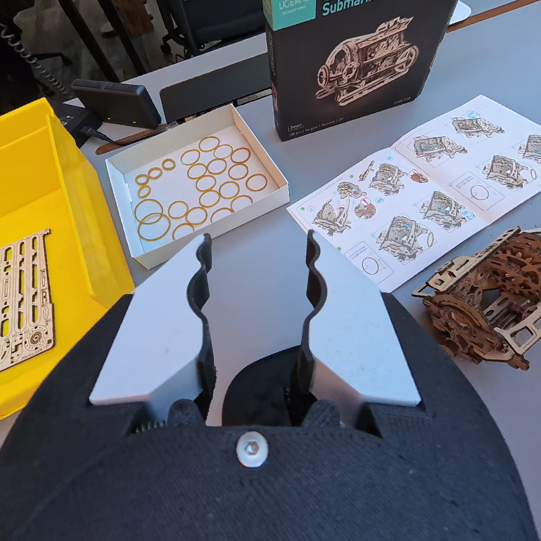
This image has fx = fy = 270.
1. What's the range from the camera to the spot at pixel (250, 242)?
I'd say 309 mm.
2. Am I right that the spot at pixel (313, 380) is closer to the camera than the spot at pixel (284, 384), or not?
Yep.
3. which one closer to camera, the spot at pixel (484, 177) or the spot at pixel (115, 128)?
Going with the spot at pixel (484, 177).
